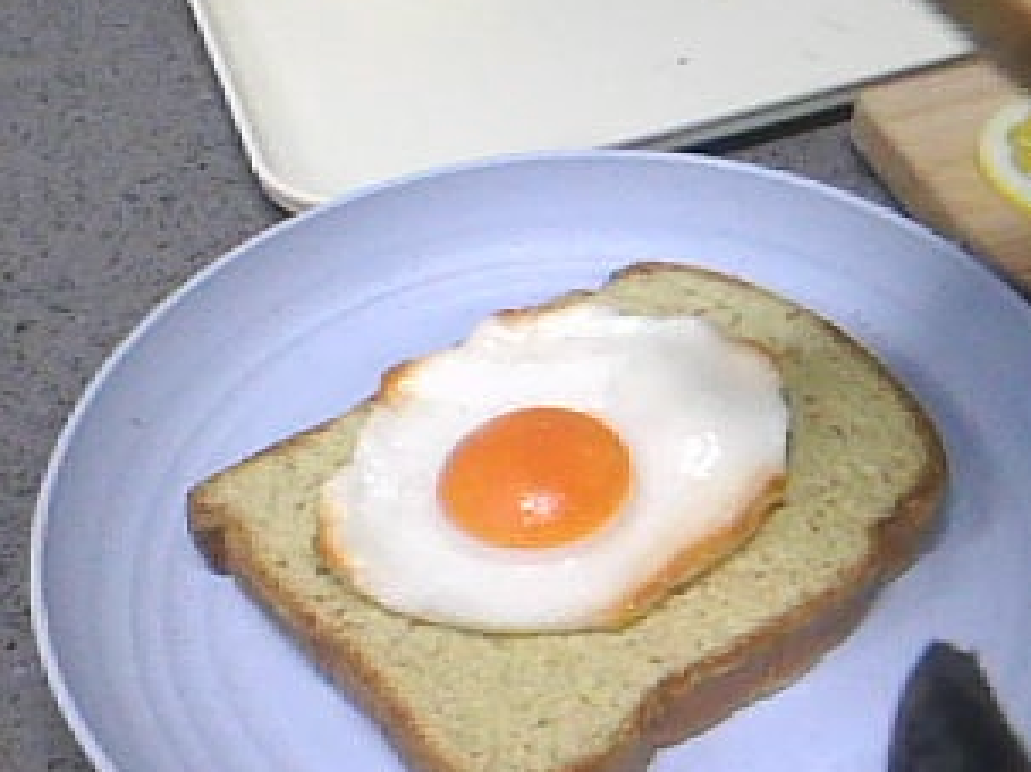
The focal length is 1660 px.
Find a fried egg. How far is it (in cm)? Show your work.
Location: (563, 467)
Edge pixels: (348, 464), (784, 464)
Apparent span = 784 - 348 = 436 px
True span ≈ 9.1 cm
Depth = focal length × true span / apparent span = 1660 × 9.1 / 436 = 34.6 cm
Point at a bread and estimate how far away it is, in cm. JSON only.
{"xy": [525, 732], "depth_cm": 31.1}
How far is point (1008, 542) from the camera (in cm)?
35.1
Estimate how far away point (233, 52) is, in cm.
52.1
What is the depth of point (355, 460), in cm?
35.4
